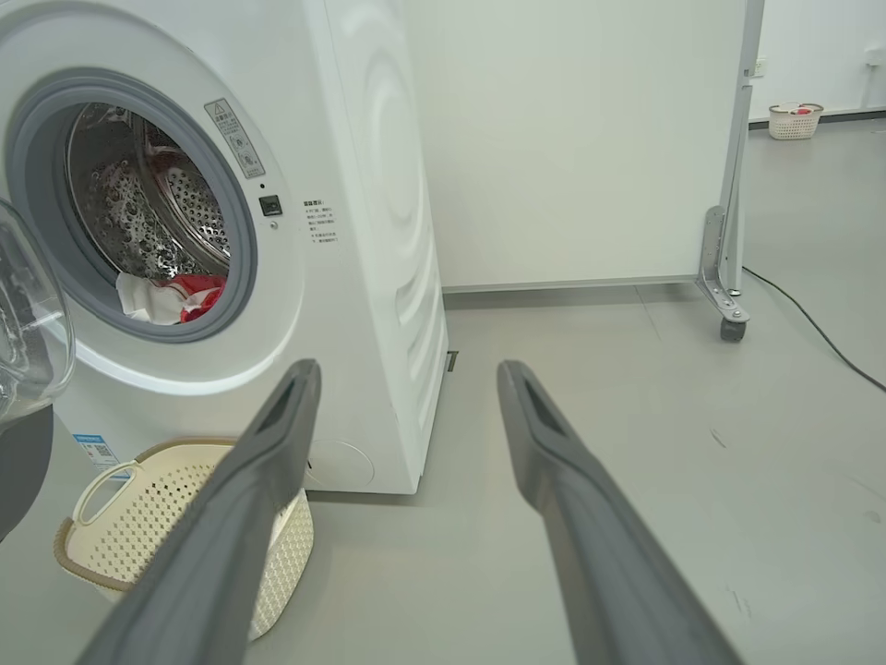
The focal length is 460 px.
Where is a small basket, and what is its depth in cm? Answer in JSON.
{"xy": [791, 126], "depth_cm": 233.8}
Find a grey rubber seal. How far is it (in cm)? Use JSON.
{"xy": [69, 89], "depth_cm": 46.9}
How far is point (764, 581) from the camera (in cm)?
52.8
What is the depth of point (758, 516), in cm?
60.2
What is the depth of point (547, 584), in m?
0.573
